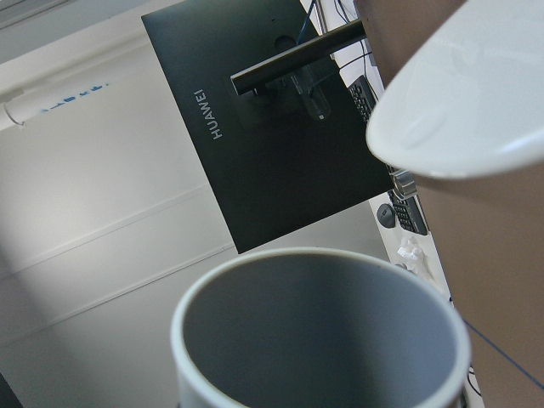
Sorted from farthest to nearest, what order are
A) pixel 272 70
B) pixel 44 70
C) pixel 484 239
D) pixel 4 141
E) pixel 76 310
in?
pixel 76 310, pixel 4 141, pixel 44 70, pixel 272 70, pixel 484 239

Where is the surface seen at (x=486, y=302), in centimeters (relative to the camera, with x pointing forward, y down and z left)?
(64.7, 16.4, -35.2)

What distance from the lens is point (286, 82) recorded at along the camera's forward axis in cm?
76.6

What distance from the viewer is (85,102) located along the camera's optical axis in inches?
98.54

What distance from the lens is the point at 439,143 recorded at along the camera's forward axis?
9.9cm

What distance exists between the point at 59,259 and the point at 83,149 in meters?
0.754

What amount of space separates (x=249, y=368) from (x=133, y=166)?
2630 mm

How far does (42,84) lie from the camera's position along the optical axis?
6.719 ft

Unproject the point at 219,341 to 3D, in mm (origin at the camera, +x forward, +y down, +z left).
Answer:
(128, 45, 17)

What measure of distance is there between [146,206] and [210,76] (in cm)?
201.0

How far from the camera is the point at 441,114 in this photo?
0.356ft

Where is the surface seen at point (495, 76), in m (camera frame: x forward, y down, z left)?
(0.101, -0.032, -0.057)

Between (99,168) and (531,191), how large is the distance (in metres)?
2.575

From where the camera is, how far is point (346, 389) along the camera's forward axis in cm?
14.7

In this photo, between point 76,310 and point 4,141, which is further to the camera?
point 76,310

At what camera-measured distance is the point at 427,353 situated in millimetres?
120

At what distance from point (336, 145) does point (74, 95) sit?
6.164ft

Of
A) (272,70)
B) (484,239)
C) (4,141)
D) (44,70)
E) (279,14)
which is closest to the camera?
(484,239)

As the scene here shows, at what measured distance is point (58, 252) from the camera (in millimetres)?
2605

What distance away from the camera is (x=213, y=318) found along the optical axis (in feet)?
0.415

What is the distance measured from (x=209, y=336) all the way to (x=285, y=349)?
0.035 metres

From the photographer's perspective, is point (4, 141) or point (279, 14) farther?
point (4, 141)
